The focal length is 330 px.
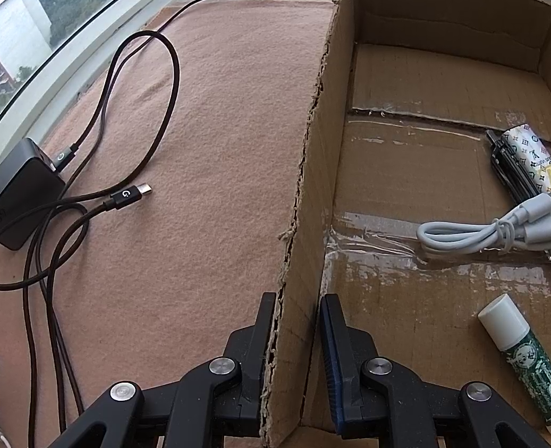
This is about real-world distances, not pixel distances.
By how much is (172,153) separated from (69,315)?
0.12 m

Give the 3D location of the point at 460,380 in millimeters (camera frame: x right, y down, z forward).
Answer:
(74, 65, 109)

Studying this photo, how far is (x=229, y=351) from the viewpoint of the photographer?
0.306 feet

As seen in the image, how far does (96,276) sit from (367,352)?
153 mm

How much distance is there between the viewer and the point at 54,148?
22.9 centimetres

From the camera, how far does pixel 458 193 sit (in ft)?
0.49

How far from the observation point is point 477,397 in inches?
2.45

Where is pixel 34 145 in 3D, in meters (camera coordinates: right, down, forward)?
(-0.178, -0.055, 0.189)

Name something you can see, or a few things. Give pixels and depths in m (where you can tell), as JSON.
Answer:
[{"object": "white cap", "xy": [505, 322], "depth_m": 0.100}, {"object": "white coiled cable", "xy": [484, 234]}]

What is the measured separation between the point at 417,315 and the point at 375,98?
0.13m

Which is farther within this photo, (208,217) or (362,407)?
(208,217)

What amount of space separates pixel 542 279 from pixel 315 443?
0.412ft

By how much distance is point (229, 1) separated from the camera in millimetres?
295

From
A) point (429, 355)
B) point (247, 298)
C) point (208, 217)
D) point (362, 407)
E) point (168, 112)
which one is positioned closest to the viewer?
point (362, 407)

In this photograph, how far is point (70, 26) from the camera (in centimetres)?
27.4

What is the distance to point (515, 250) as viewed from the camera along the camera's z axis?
0.12 metres

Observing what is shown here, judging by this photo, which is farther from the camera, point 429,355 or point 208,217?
point 208,217

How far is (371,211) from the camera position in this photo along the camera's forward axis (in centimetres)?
15.2
